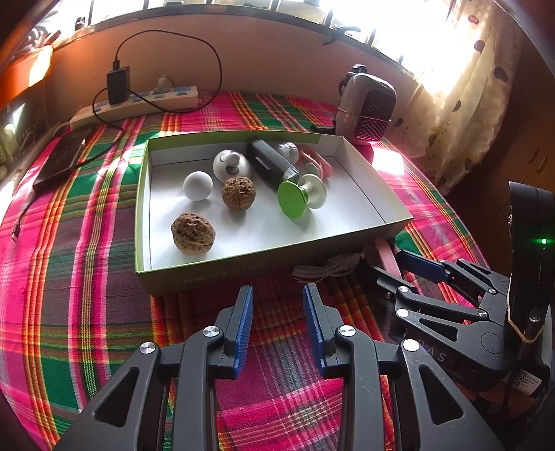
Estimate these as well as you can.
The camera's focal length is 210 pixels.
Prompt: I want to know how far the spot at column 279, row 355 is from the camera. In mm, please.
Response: About 121mm.

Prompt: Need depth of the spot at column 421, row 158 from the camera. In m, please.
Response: About 0.603m.

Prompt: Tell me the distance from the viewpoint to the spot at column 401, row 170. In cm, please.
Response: About 34.1cm.

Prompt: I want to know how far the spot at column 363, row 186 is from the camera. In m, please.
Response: About 0.245m.

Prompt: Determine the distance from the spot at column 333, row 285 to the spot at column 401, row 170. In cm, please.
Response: About 30.9cm.

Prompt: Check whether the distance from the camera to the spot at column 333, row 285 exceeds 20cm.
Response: No.

